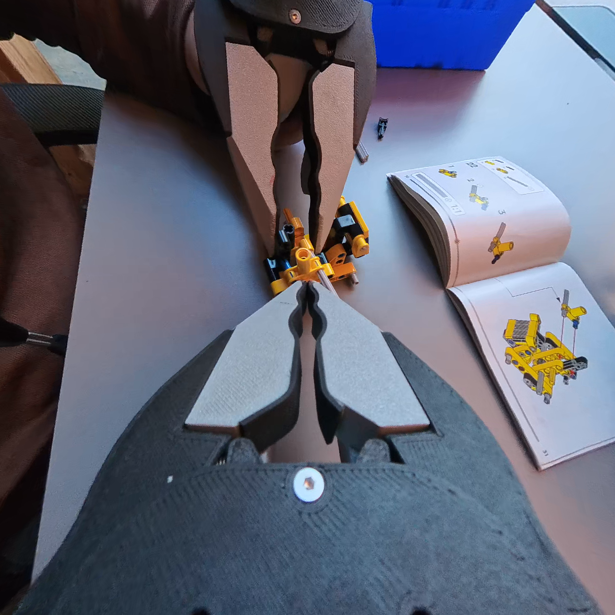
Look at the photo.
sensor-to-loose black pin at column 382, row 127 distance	25 cm.
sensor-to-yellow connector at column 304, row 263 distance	14 cm.
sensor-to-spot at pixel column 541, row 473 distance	15 cm.
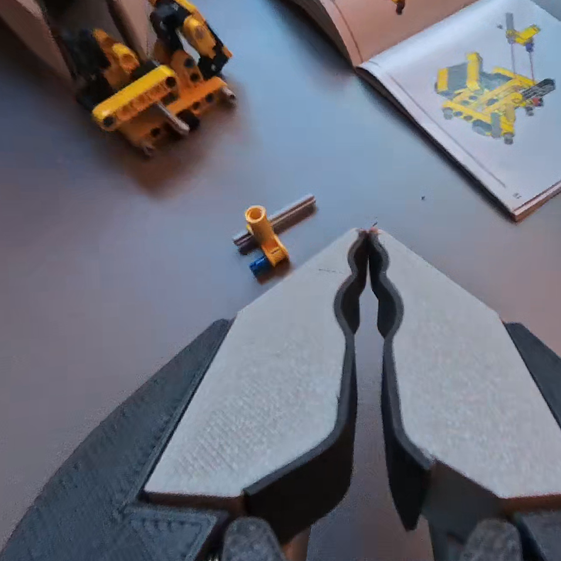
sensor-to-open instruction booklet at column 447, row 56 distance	23 cm.
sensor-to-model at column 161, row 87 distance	22 cm.
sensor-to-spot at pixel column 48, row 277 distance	22 cm.
